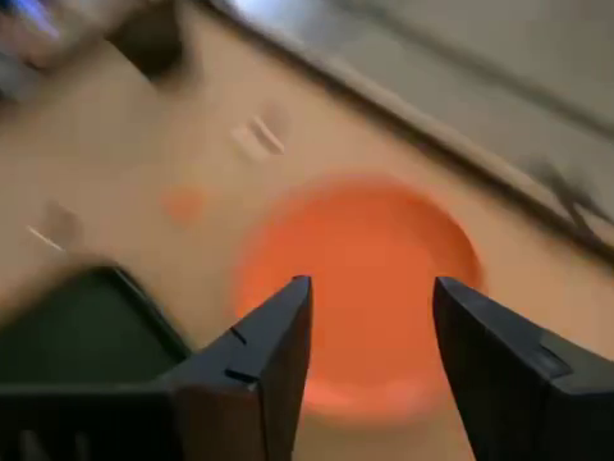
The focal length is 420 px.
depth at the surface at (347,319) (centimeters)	38.9
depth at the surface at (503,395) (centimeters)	6.7
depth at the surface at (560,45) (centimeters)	170.8
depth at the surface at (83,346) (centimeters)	39.1
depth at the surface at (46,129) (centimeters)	49.9
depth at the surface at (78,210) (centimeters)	45.2
